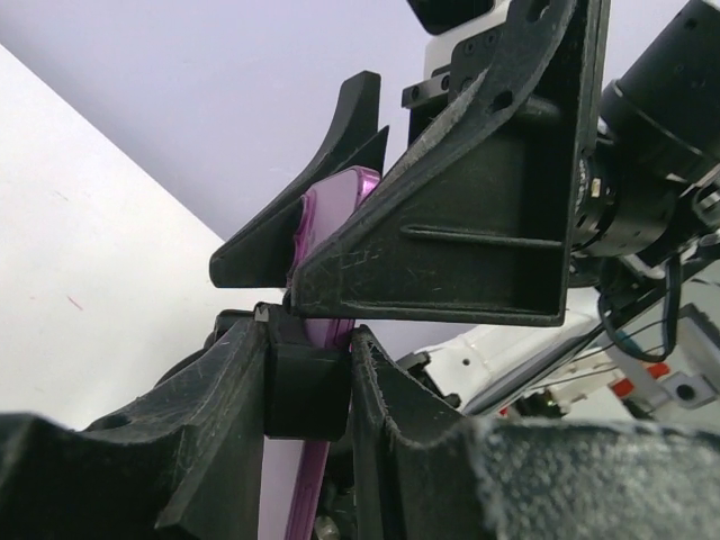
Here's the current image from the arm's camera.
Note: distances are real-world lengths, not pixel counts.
**What is the Euclidean distance between the spot at pixel (x=234, y=144) and the spot at pixel (x=520, y=52)? Round it. Don't use digits.**
Fifty-nine centimetres

**Looking at this photo, would you say the spot at pixel (x=384, y=271) is nearer to the camera than the spot at pixel (x=234, y=144)? (yes/no)**
Yes

**Please report the distance between the lens and the spot at pixel (x=415, y=342). Round it. Don't use digits.**
Eighty centimetres

**What's the distance from my viewpoint to the spot at pixel (x=520, y=52)? Round it. Don't use digits.**
Fifteen centimetres

**What distance is the spot at pixel (x=41, y=92) from the camera at? Round it. Don't use digits.**
Fifty-seven centimetres

